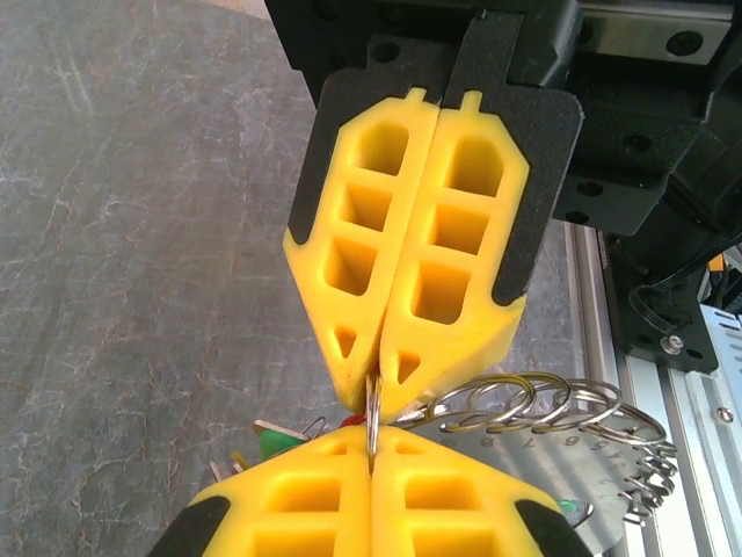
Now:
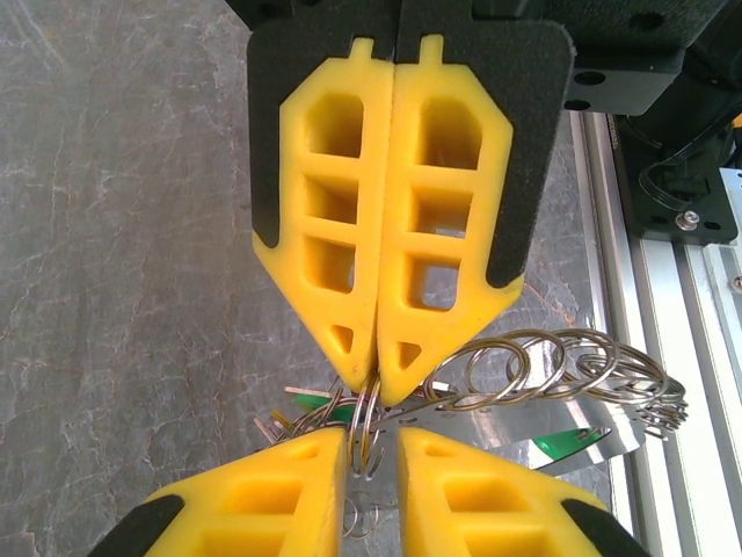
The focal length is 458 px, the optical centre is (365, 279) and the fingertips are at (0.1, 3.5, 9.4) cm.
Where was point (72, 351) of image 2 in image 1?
[26, 364]
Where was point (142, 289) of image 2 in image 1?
[120, 314]
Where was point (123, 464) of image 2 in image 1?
[46, 503]
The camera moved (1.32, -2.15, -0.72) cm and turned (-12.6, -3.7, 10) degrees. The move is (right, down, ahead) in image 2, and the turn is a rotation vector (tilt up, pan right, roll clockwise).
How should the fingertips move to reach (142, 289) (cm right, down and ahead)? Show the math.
In image 1: (120, 314)
Lens distortion: small
With the camera's turn undone = (120, 314) rotated by (12.6, 3.7, -10) degrees = (158, 252)
Parallax in y = 252 - 289 = -37 px
Pixels from centre = 252 - 279 = -27 px
Depth = (focal length * move down - pixels from centre * move ahead) / parallax = (458 * (-2.15) - (-27) * (-0.72)) / (-37) = (-984.7 - 19.44) / (-37) = -1004.14 / (-37) = 27.1 cm
Right of the camera ~ -13.3 cm
Down from the camera ~ 0.6 cm
Offset = (right, down, depth) - fingertips = (-13.3, 0.6, 27.1) - (0.1, 3.5, 9.4) = (-13.4, -2.9, 17.7) cm
If I closed now, would that point be between the fingertips? no
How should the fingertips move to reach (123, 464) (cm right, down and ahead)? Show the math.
In image 1: (46, 503)
Lens distortion: small
With the camera's turn undone = (46, 503) rotated by (12.6, 3.7, -10) degrees = (142, 425)
Parallax in y = 425 - 464 = -39 px
Pixels from centre = 425 - 279 = 146 px
Depth = (focal length * move down - pixels from centre * move ahead) / parallax = (458 * (-2.15) - 146 * (-0.72)) / (-39) = (-984.7 - (-105.12)) / (-39) = -879.58 / (-39) = 22.6 cm
Right of the camera ~ -12.1 cm
Down from the camera ~ 9.3 cm
Offset = (right, down, depth) - fingertips = (-12.1, 9.3, 22.6) - (0.1, 3.5, 9.4) = (-12.2, 5.8, 13.2) cm
If I closed now, would that point be between the fingertips? no
